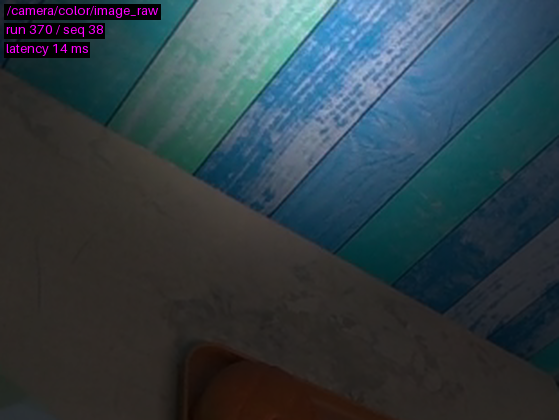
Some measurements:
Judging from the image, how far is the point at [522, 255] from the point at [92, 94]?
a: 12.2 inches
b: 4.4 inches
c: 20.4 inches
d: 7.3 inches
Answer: c
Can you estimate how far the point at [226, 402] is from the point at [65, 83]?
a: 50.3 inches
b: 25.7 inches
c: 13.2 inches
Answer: c
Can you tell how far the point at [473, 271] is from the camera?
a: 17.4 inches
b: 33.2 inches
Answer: b
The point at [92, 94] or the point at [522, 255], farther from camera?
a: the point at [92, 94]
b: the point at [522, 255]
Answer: b
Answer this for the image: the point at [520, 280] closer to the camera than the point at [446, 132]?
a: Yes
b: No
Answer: b
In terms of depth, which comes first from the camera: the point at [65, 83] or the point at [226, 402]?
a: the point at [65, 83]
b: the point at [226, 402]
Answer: b
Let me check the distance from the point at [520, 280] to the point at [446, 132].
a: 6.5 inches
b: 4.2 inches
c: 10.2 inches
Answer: c
